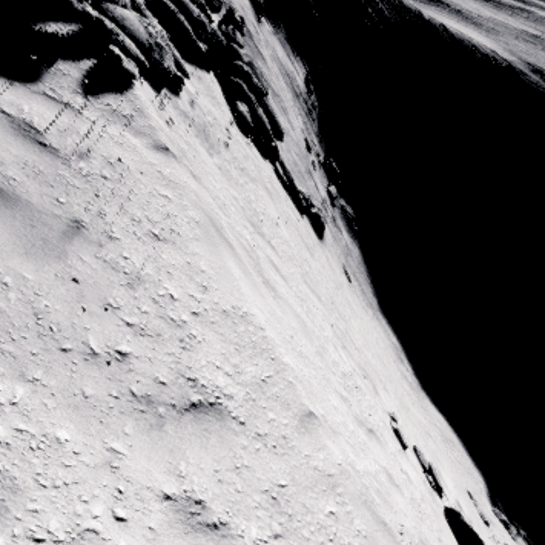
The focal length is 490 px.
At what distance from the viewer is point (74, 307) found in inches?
164

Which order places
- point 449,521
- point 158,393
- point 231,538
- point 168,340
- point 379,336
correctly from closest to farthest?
point 231,538, point 158,393, point 168,340, point 449,521, point 379,336

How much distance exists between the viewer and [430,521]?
27.0 ft

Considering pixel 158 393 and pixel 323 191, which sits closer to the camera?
pixel 158 393

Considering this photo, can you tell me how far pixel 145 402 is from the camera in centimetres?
393

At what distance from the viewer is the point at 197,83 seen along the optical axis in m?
12.3

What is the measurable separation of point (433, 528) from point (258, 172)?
900 centimetres

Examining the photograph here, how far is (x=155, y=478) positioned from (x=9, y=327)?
1532 mm

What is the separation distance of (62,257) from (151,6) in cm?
1022

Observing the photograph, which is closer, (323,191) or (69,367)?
(69,367)

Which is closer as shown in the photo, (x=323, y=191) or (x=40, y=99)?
(x=40, y=99)

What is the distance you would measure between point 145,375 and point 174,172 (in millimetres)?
3503

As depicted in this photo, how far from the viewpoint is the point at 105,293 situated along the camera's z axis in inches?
177

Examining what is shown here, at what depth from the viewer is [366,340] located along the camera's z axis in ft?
55.5

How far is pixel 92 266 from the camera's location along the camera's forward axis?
464 cm

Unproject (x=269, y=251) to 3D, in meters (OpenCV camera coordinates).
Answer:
(-0.05, -0.34, 9.55)

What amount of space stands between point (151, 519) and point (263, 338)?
9.07ft

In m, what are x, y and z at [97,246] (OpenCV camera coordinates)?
(-1.67, -0.21, 4.87)

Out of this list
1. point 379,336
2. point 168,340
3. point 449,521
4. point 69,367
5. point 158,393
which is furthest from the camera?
point 379,336

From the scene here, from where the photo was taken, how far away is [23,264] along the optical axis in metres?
4.13

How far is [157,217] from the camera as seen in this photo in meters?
5.90

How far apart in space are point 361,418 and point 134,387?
17.0ft

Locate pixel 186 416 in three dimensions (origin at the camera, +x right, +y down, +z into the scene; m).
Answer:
(-0.74, 1.26, 4.11)
